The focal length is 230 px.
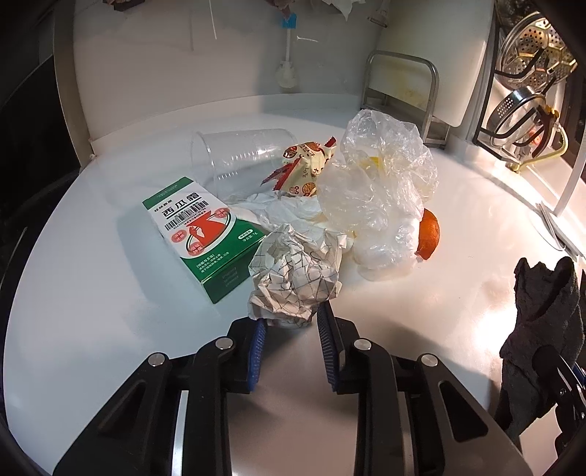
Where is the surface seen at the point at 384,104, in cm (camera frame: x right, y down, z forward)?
(23.2, -35.8, 45.4)

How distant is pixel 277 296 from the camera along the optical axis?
0.098 meters

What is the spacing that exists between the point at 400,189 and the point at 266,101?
414mm

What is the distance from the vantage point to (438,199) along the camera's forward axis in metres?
0.223

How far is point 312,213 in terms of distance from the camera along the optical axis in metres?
0.158

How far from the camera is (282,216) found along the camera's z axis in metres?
0.162

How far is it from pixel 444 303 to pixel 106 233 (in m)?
0.313

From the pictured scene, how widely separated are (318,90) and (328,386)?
0.533 metres

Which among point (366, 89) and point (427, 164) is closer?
point (427, 164)

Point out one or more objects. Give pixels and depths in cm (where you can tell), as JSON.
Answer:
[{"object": "snack wrapper", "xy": [304, 165], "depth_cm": 16.0}, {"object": "plastic bag", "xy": [377, 189], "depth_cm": 13.1}, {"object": "green box", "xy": [204, 235], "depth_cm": 13.7}, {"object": "white counter", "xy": [91, 293]}, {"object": "clear cup", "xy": [241, 154]}]

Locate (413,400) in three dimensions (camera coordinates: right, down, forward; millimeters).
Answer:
(44, 57, 59)

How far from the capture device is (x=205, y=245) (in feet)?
0.431

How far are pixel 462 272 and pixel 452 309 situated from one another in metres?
0.043

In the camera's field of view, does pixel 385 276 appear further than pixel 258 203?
No

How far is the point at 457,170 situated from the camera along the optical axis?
0.290m

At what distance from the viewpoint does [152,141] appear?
1.129ft

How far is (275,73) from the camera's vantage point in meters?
0.369

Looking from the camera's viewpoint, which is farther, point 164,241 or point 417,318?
point 164,241
